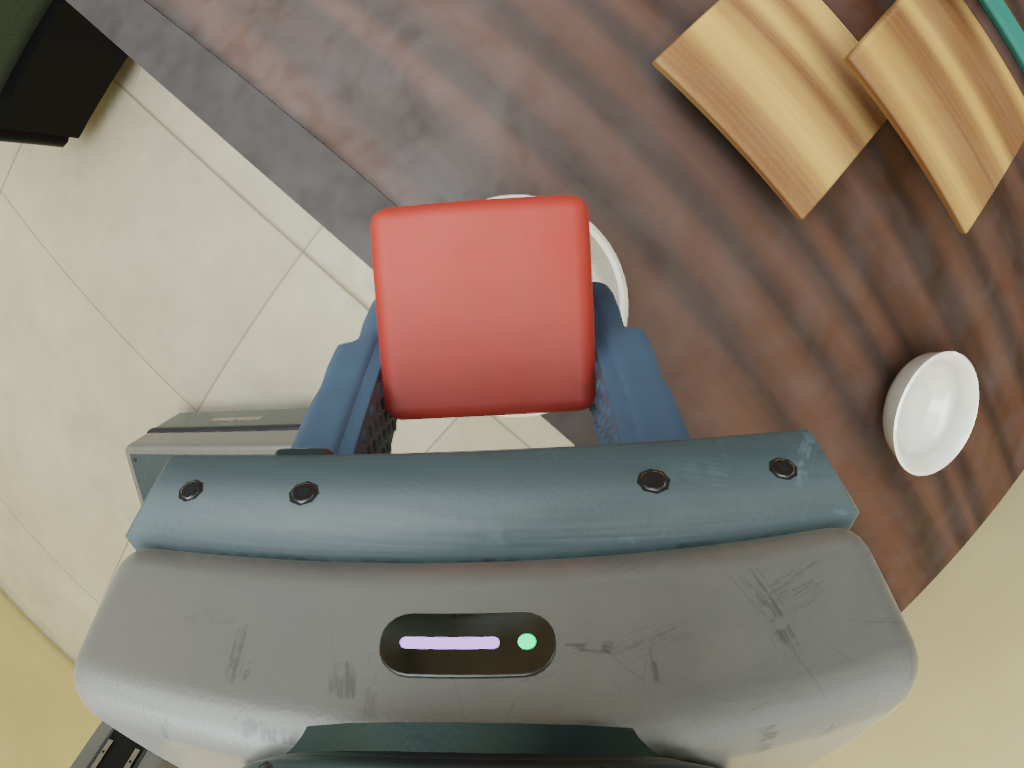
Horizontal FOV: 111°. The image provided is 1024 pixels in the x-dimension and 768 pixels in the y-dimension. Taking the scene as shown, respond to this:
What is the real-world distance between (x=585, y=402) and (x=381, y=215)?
0.206ft

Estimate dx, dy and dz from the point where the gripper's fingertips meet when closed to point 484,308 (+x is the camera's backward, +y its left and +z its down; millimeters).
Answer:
(47, 0, 5)

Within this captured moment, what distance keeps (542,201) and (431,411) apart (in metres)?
0.053

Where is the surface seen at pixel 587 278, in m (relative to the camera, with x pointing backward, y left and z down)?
(-0.115, -0.017, -0.023)

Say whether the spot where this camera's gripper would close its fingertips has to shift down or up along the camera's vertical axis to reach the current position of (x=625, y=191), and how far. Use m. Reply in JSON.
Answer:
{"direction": "up", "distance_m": 0.099}

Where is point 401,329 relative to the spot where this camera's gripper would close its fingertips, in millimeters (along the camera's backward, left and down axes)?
(46, 19, 9)

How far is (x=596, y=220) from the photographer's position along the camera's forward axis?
31.6 cm

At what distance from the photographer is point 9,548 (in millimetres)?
1321

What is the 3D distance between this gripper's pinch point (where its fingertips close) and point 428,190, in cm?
18.4

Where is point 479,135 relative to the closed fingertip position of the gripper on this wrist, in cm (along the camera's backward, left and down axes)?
(-13.9, 1.4, -13.2)

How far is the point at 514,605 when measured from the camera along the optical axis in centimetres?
5.6

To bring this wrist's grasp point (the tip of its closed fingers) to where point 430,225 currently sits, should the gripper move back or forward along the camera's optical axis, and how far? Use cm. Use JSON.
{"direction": "back", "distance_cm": 5.1}

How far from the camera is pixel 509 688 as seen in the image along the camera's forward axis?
4.8 centimetres

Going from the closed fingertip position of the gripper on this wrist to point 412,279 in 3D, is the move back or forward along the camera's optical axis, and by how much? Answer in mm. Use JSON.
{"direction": "back", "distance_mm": 48}

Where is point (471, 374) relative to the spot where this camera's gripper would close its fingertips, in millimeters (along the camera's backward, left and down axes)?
(44, 3, 19)

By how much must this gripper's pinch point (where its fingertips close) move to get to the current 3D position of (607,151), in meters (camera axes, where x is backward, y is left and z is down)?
(-0.141, -0.065, -0.123)

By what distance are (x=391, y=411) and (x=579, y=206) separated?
6.3 cm

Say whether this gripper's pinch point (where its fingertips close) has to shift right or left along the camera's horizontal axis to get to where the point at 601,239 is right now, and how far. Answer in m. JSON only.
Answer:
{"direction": "right", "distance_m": 0.046}

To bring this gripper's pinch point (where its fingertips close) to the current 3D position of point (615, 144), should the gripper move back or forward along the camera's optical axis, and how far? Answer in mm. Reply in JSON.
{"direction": "forward", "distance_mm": 140}

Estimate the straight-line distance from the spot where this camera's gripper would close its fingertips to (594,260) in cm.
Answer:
11.0
